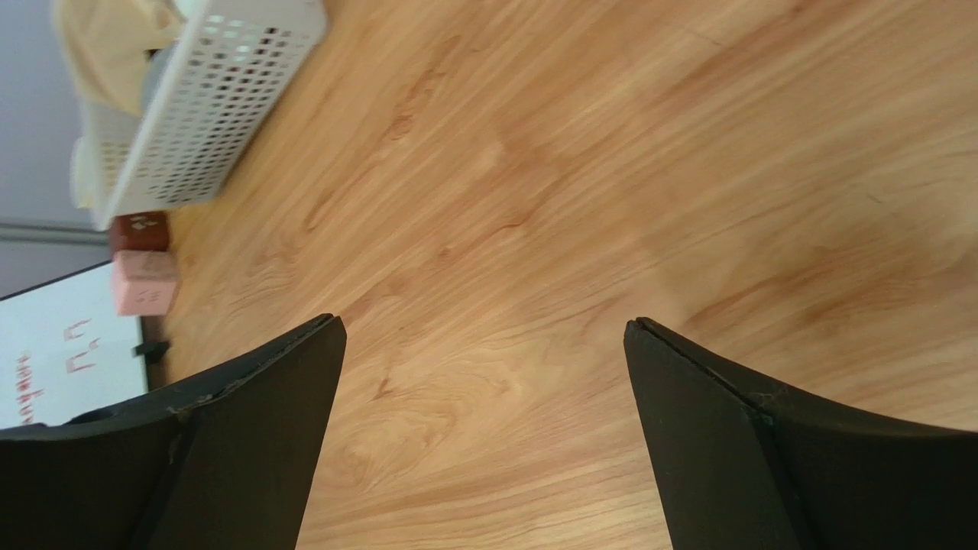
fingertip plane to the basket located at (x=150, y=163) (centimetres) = 26.3
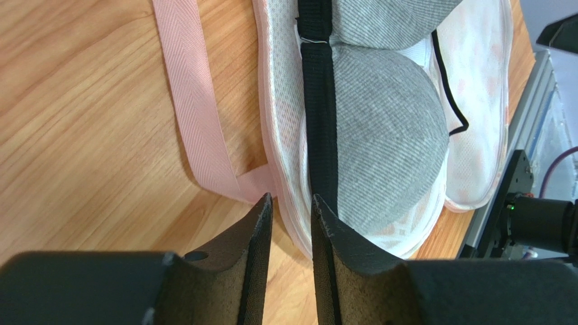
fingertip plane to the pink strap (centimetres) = 1.8
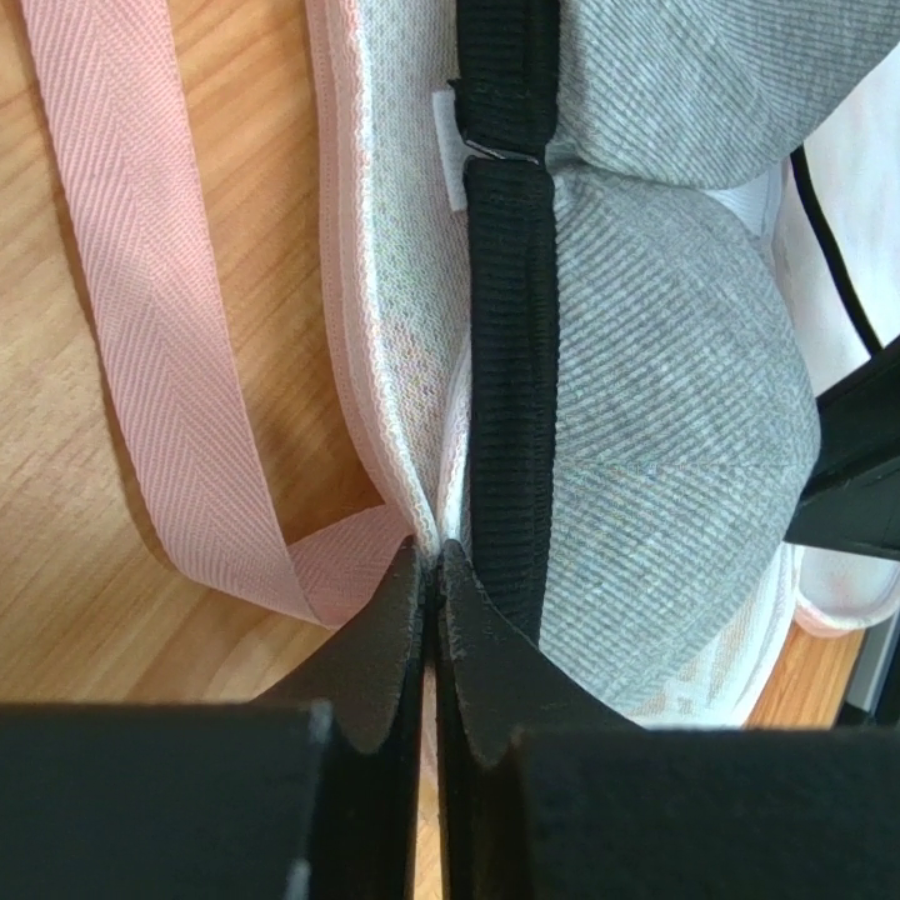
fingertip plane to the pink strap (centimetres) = 4.7
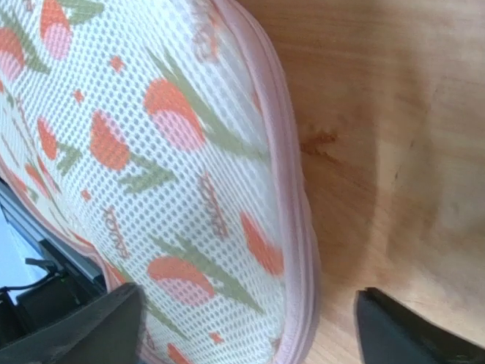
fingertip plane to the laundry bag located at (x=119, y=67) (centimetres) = 5.0
